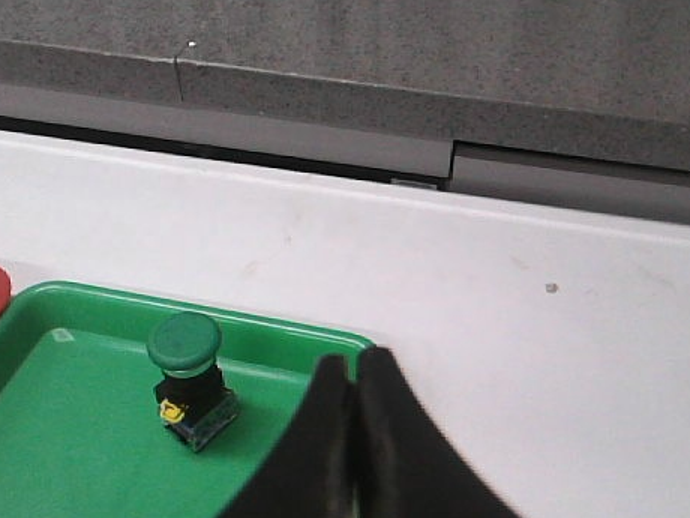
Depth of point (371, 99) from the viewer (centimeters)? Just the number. 55.8
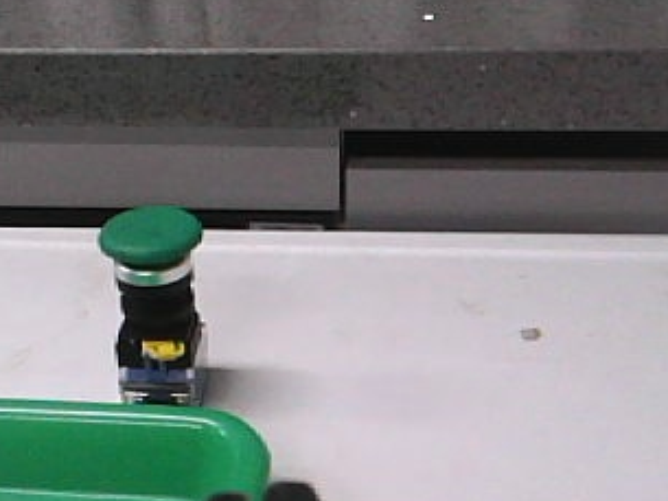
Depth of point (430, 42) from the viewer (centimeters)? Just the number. 51.1
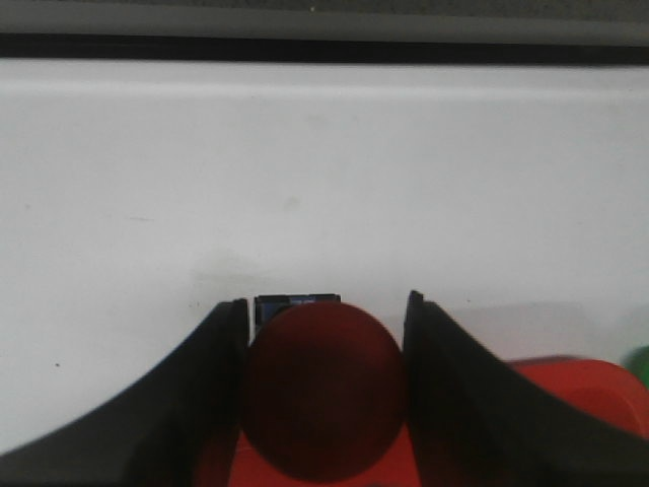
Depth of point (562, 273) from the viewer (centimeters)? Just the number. 29.7
